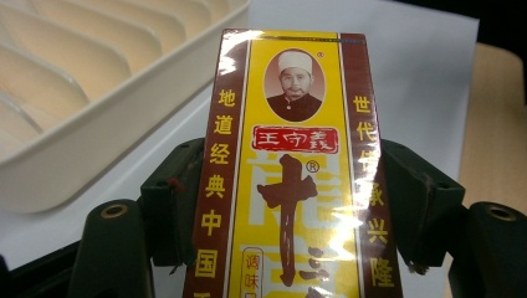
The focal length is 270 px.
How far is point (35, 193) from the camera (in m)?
0.129
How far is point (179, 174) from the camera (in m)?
0.070
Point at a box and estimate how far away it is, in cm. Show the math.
Position in the image: (293, 240)
Endpoints: (204, 162), (381, 166)
Apparent size = sqrt((381 - 204)^2 + (166 - 162)^2) = 177 px
Physical size: about 5.1 cm
Distance from the camera = focal length * physical size / apparent size = 270 * 5.1 / 177 = 7.8 cm
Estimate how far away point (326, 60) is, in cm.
8.9
